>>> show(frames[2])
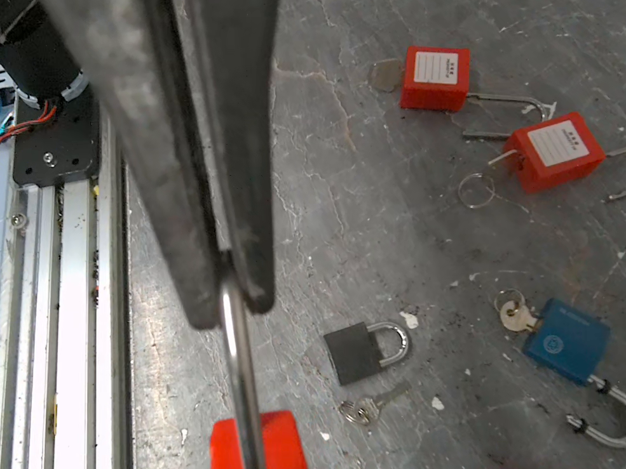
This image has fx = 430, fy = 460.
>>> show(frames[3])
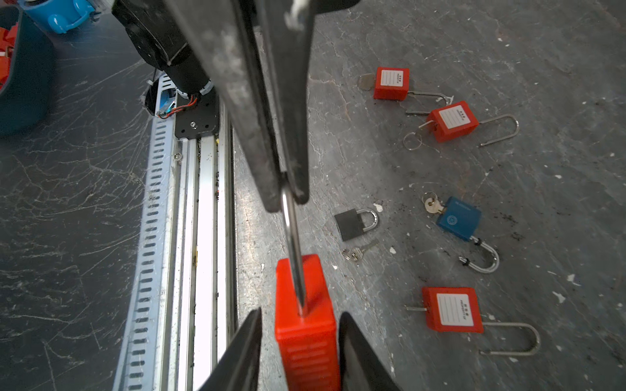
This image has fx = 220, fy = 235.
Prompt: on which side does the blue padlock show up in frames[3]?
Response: Right.

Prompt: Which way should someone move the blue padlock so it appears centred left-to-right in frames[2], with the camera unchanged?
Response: Left.

